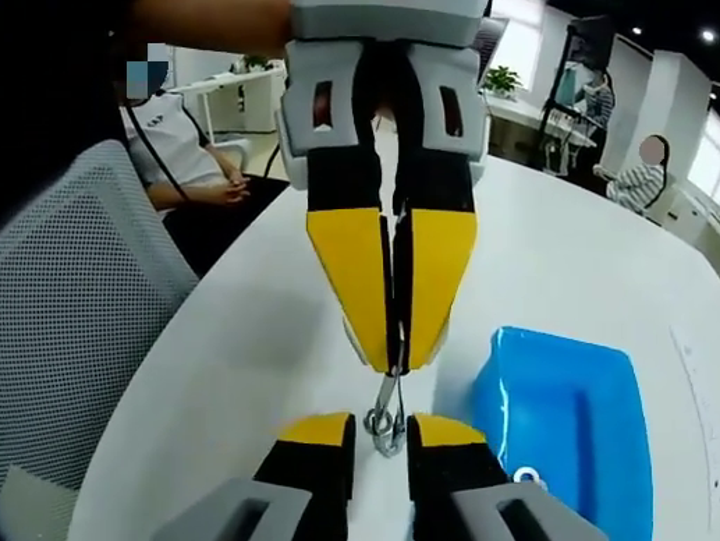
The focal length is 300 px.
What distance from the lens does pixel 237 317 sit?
8.72 inches

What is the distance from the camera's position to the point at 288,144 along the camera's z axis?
0.292 feet

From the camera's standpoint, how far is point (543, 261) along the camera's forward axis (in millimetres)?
307

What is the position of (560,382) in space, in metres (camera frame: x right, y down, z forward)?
(0.150, 0.084, 0.173)

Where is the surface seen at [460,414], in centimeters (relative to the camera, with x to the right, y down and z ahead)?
(6.5, 9.6, 17.1)

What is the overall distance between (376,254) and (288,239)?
0.776 ft

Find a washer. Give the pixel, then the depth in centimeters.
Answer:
[385, 430], 16.1 centimeters

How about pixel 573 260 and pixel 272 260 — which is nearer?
pixel 272 260

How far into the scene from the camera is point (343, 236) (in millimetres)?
80

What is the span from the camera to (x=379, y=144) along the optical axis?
54.9 centimetres

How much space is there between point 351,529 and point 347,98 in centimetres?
20.1

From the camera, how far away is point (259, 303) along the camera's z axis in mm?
234

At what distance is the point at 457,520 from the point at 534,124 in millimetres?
2161

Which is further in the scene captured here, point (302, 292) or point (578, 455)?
point (302, 292)

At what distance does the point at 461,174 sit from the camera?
8.7 cm

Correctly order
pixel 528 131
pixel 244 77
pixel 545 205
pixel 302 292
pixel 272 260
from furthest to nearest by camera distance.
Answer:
pixel 244 77 → pixel 528 131 → pixel 545 205 → pixel 272 260 → pixel 302 292

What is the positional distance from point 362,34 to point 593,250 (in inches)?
17.30

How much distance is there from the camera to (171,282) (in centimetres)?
22.8
